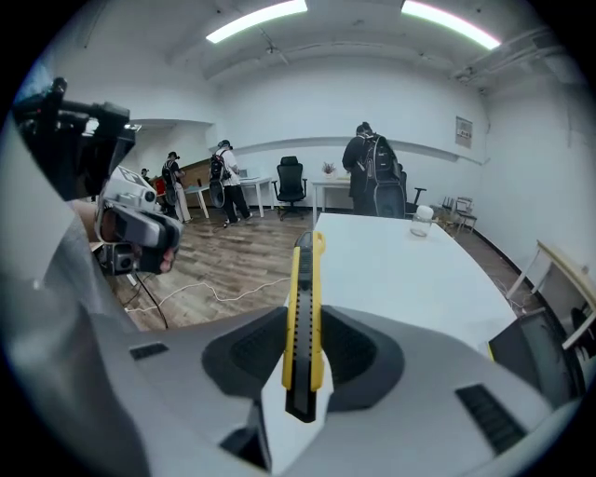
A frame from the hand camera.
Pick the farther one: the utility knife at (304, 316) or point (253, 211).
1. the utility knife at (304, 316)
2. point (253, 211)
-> 2.
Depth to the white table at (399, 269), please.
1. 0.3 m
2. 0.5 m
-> 1.
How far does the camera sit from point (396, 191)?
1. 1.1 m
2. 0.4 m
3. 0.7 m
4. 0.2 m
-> 1.
